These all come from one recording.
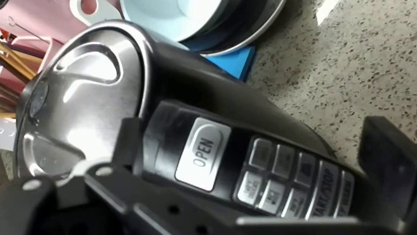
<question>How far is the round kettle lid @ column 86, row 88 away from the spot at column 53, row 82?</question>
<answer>3.2 centimeters</answer>
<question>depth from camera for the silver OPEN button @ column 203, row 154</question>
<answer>17.8 centimeters</answer>
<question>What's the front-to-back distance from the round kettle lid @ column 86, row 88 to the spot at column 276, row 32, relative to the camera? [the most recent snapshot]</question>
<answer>25.6 centimeters</answer>
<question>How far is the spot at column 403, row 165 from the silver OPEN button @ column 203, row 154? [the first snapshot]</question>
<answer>7.7 centimeters</answer>
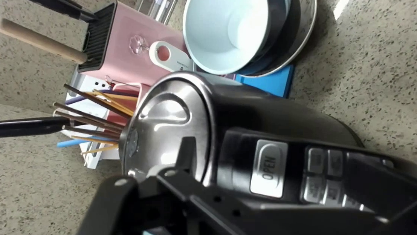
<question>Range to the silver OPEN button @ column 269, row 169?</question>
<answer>14.9 centimeters</answer>
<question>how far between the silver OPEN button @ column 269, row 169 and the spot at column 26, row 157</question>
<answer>60.3 centimeters</answer>
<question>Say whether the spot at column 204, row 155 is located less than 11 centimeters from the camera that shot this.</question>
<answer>No</answer>
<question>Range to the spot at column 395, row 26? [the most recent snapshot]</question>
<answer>32.7 centimeters</answer>
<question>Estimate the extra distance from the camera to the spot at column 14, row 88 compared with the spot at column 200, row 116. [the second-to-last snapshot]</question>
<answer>26.4 centimeters</answer>
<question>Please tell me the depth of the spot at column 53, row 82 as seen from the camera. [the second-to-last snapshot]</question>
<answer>23.4 centimeters</answer>
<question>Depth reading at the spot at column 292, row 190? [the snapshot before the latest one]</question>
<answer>17.8 centimeters</answer>
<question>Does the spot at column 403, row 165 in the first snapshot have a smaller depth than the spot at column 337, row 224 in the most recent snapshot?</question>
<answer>No</answer>
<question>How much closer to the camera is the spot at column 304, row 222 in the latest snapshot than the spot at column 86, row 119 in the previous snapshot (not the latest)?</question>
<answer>12.1 centimeters</answer>
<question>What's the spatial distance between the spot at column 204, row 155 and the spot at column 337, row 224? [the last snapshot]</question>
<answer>9.2 centimeters</answer>
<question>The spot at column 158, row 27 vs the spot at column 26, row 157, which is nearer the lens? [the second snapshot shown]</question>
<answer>The spot at column 158, row 27</answer>
